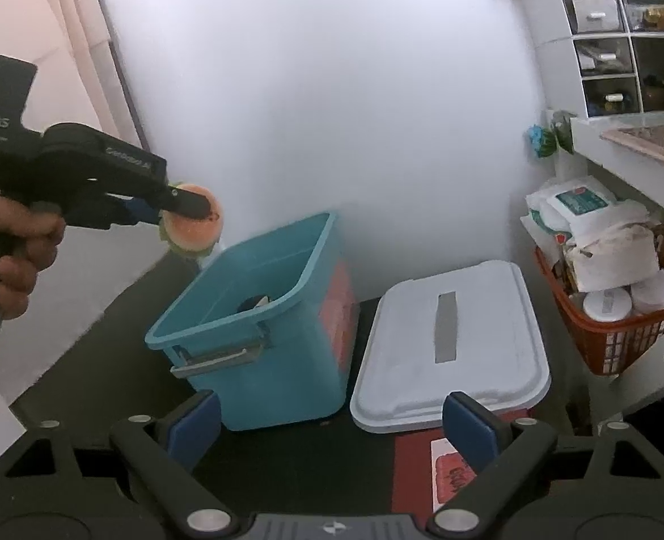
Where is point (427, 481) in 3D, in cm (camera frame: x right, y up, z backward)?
(6.7, -14.7, -26.3)

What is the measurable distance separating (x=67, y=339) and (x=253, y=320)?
0.229 m

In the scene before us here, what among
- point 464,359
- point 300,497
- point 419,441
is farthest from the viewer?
point 464,359

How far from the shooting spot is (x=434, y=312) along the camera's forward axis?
50.1 centimetres

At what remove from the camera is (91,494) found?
5.3 centimetres

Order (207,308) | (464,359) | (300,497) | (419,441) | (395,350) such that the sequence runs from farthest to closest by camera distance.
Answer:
(207,308), (395,350), (464,359), (300,497), (419,441)

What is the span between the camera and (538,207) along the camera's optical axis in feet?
1.518

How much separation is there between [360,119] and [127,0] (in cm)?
46.3

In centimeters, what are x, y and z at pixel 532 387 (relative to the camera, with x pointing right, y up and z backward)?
(18.0, -10.2, -33.6)

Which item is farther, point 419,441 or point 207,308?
point 207,308

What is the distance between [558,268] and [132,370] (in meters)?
0.532

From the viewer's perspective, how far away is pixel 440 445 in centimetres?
29.0

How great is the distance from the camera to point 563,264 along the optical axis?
1.494 feet

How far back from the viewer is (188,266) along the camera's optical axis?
0.654 m

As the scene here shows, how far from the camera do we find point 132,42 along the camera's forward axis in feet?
1.928

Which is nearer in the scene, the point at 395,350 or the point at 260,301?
the point at 395,350

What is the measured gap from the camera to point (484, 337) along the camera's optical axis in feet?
1.378

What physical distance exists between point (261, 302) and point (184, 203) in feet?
0.967

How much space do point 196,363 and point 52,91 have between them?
1.425 feet

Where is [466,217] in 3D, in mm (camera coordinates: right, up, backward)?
(205, 82, -620)

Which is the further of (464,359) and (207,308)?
(207,308)

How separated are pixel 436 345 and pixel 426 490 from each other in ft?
0.671

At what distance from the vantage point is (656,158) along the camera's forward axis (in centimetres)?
21.5
